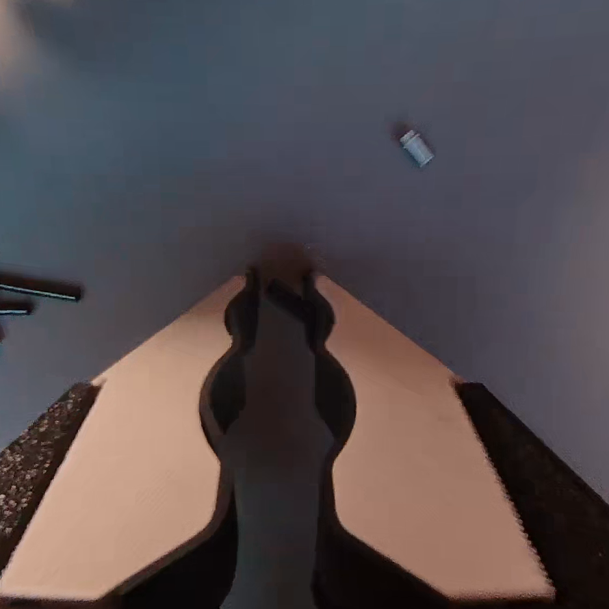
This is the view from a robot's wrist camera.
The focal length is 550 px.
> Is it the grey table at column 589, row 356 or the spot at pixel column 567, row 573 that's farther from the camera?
grey table at column 589, row 356
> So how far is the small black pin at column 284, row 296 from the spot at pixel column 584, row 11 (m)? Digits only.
0.125
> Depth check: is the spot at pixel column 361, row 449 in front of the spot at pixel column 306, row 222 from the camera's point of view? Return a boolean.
true
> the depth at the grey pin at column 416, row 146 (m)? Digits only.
0.159
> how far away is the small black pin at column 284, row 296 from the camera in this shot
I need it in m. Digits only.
0.154
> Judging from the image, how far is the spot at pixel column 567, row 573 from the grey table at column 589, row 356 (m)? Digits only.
0.109
